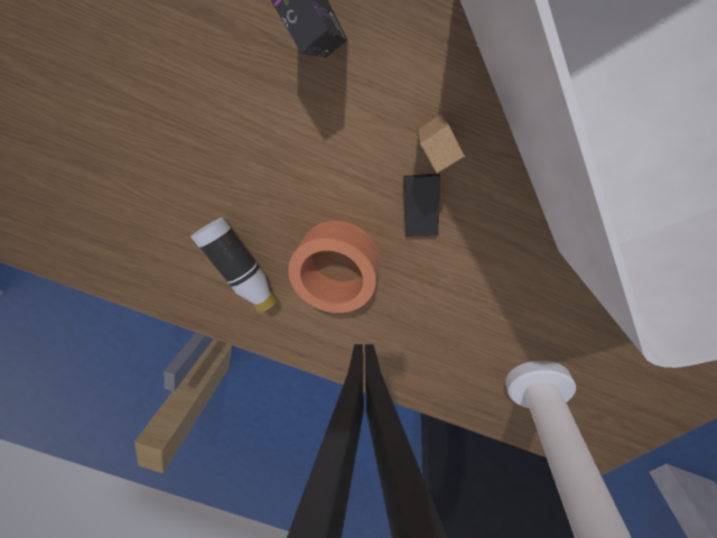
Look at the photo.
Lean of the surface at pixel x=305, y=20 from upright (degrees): 90
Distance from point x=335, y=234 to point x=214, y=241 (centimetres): 14.9
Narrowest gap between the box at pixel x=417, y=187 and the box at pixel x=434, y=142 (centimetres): 2.1
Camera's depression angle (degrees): 56
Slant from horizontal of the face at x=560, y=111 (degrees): 90
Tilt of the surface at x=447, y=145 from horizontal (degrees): 0
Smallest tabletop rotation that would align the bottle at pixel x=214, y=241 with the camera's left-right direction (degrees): 64
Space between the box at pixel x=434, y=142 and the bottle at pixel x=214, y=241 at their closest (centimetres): 24.9
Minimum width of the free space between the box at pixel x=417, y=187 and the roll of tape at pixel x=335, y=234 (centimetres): 4.0
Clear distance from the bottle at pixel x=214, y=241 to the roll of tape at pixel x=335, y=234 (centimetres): 5.2
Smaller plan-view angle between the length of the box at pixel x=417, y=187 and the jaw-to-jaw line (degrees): 84
